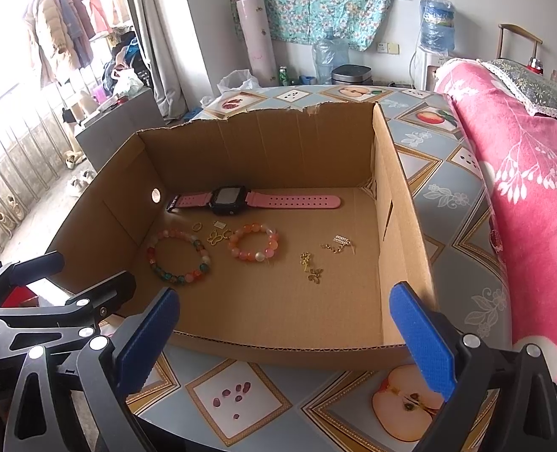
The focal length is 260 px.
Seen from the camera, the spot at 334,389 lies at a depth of 17.4 cm.
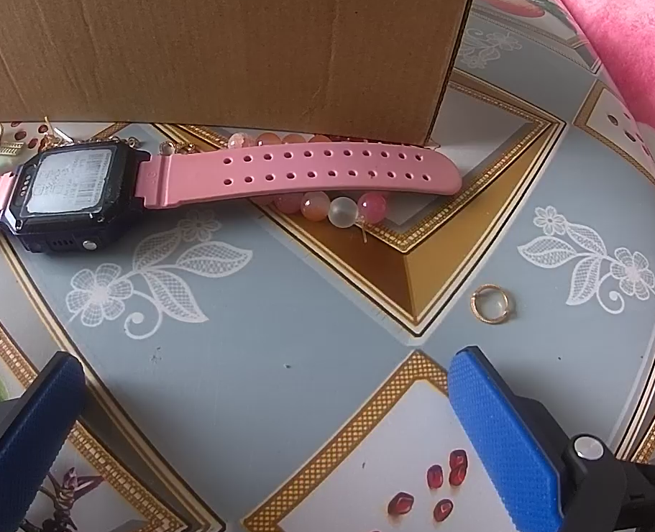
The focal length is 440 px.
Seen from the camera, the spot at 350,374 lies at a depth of 14.0 cm.
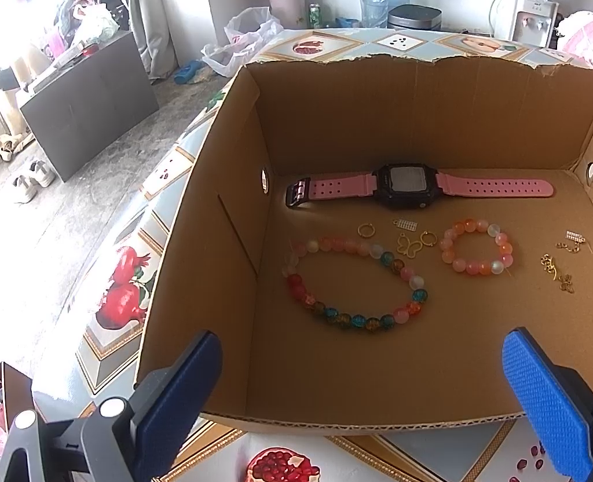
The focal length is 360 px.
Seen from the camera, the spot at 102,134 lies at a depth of 134.9 cm.
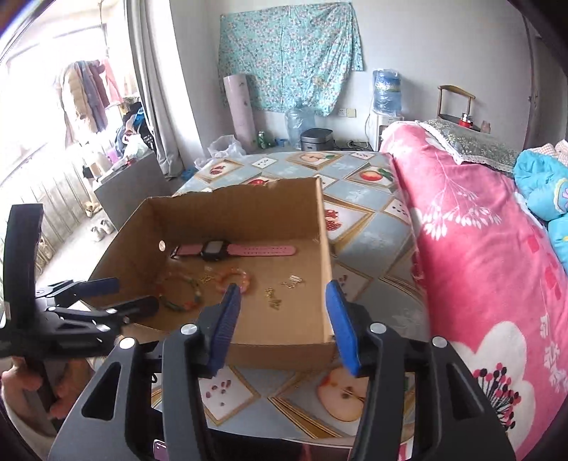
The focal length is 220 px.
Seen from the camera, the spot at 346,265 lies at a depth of 31.3 cm.
